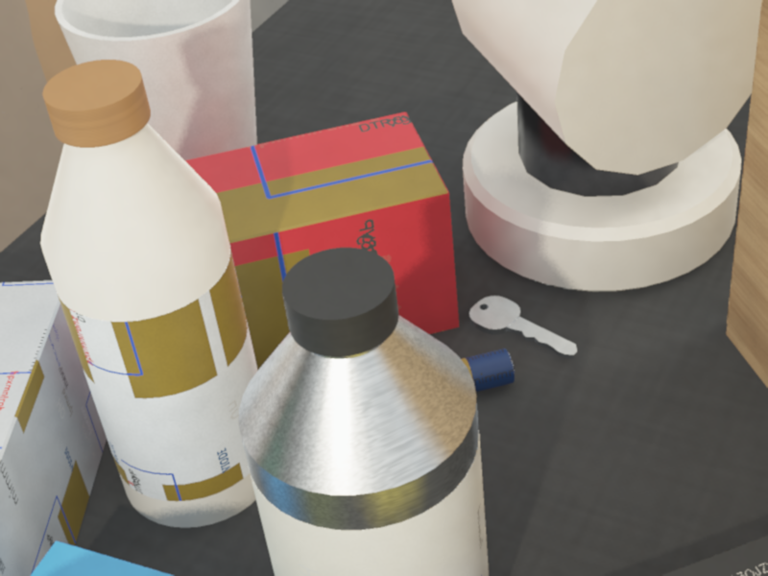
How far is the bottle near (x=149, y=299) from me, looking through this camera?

Around 15.3 inches.

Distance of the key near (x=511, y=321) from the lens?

Around 20.7 inches.

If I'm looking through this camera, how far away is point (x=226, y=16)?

Around 21.2 inches.

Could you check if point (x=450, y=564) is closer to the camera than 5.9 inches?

Nope.

